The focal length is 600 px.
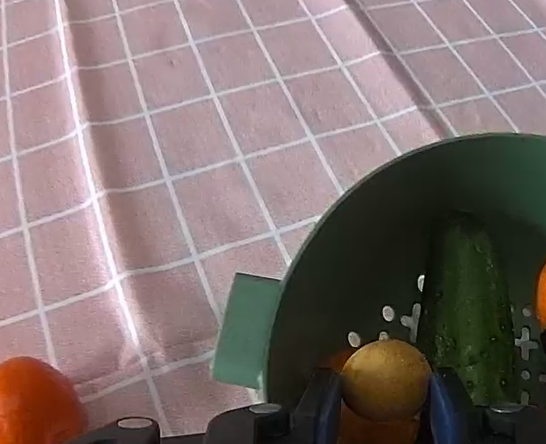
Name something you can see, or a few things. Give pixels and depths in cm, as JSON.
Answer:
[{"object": "pink checked tablecloth", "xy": [147, 103], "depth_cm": 32.1}, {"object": "green colander", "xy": [516, 176], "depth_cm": 22.2}, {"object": "small yellow-brown fruit", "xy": [386, 379], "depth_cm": 14.4}, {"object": "cucumber", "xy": [466, 299], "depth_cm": 21.0}]

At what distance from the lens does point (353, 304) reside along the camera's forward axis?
0.21 meters

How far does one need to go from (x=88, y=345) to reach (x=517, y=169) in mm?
191

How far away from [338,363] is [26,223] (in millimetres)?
170

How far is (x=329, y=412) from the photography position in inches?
4.64

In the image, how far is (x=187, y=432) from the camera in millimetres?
228

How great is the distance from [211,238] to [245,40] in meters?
0.14

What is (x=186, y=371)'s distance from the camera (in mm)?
241

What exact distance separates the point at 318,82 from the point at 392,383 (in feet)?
0.74

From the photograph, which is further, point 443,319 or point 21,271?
point 21,271

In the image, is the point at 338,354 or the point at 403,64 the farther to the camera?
the point at 403,64

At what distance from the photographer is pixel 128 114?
1.039ft

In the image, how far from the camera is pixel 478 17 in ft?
1.24

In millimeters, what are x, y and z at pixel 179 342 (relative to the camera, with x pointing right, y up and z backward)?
(-40, -49, -247)

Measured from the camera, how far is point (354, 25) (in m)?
0.36

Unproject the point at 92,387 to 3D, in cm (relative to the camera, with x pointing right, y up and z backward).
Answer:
(-7.7, -6.7, -23.7)

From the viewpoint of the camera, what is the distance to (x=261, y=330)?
16.7 cm

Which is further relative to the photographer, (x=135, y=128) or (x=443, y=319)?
(x=135, y=128)
